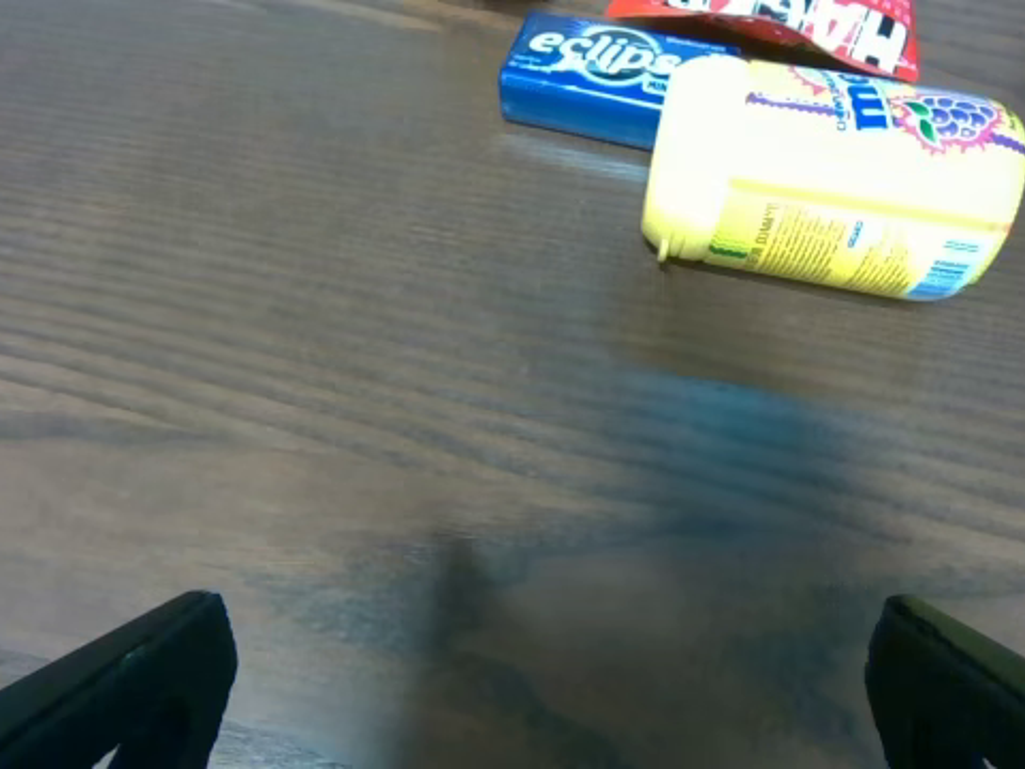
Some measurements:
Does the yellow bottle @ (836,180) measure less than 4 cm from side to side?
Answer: no
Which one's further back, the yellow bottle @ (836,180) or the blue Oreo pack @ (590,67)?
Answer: the blue Oreo pack
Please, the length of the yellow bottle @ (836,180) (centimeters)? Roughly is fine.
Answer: 9 cm
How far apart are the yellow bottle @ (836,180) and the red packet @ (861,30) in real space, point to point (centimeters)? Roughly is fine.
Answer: 11 cm
